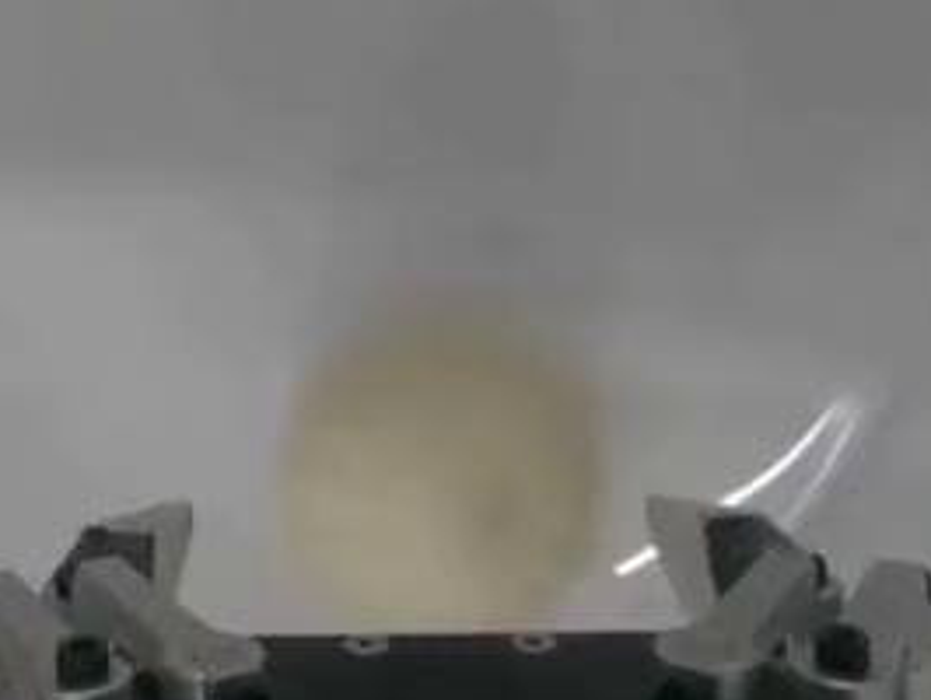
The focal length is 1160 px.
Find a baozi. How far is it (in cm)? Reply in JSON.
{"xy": [442, 463], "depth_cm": 30.8}
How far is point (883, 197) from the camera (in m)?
0.31
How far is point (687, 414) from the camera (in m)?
0.31
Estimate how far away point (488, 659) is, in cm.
16.2
